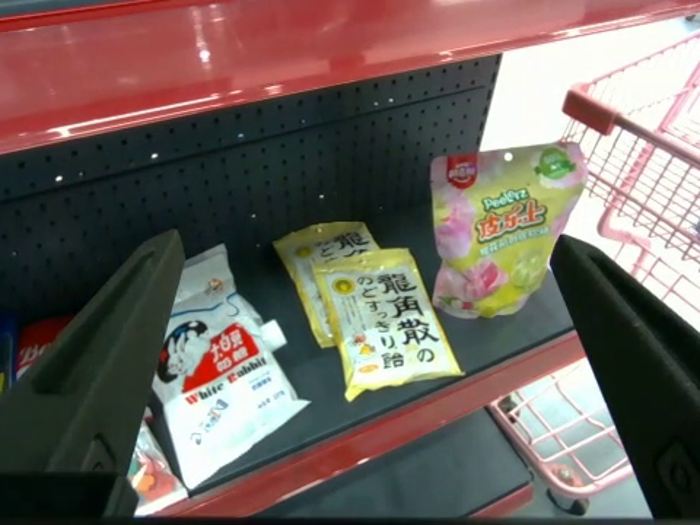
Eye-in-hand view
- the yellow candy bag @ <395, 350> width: 4.7 inches.
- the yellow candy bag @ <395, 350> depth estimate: 21.0 inches.
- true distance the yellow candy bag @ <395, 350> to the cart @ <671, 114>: 24.3 inches.
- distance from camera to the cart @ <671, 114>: 29.9 inches.
